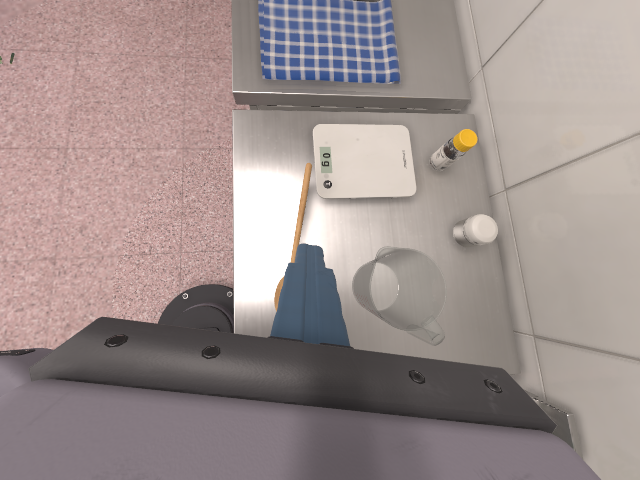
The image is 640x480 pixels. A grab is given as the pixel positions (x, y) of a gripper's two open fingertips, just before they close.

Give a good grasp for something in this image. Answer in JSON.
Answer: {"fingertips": [[446, 136], [466, 158]]}

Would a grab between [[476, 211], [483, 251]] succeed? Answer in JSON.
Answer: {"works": true}

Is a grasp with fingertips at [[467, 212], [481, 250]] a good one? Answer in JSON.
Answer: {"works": true}

